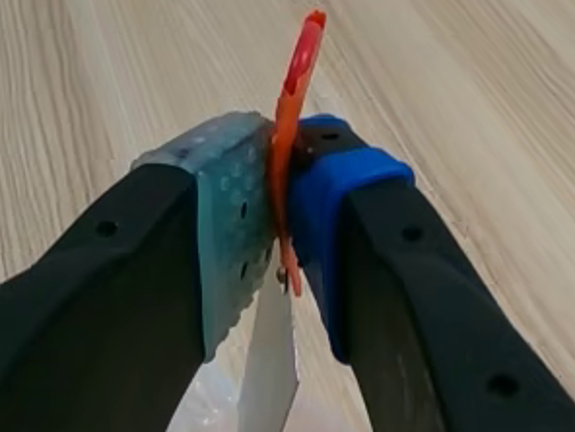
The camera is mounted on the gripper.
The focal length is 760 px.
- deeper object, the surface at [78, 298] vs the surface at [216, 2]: surface at [216, 2]
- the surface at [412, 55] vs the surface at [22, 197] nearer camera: surface at [22, 197]
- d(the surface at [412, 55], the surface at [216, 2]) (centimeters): 15.1
